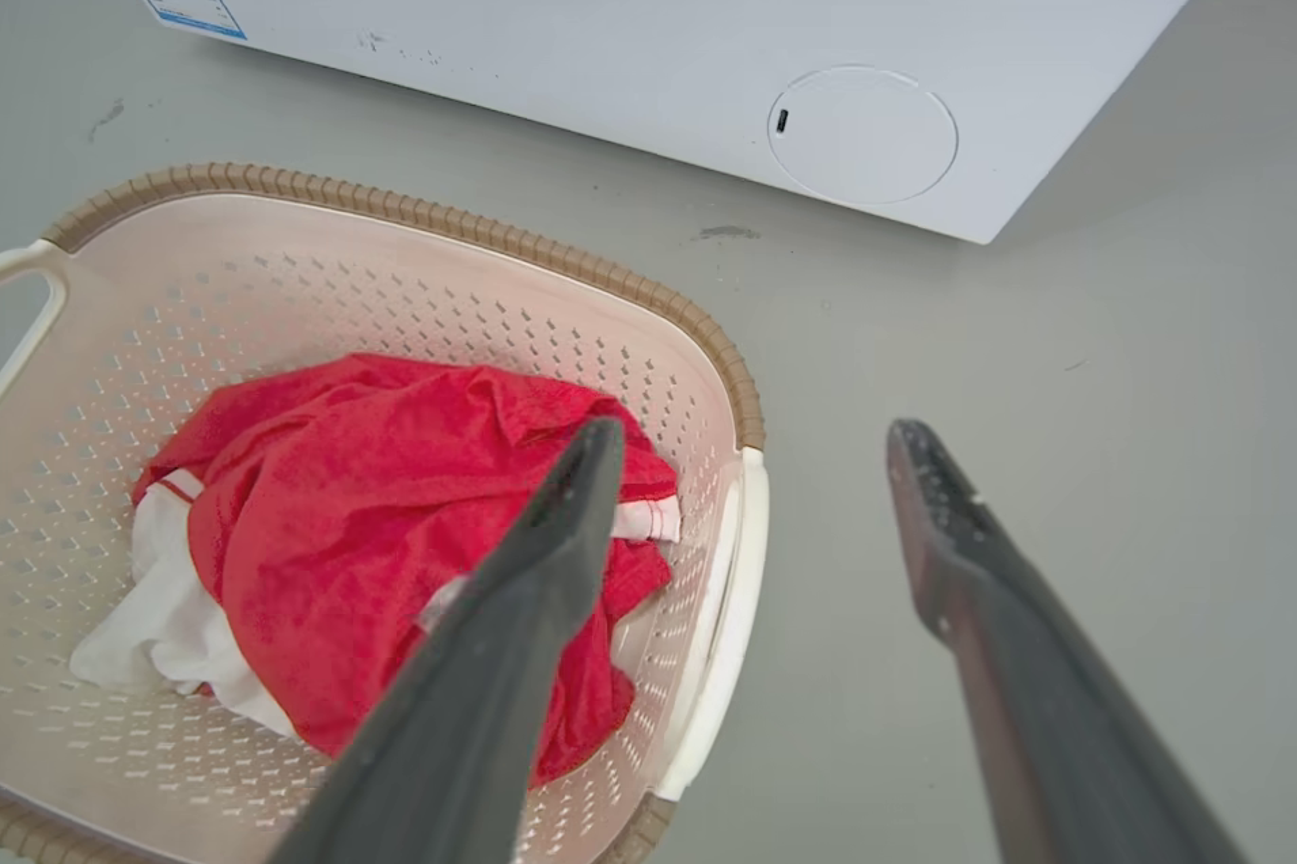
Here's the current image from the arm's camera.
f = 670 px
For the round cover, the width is 4.6 inches.
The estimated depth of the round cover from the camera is 16.2 inches.
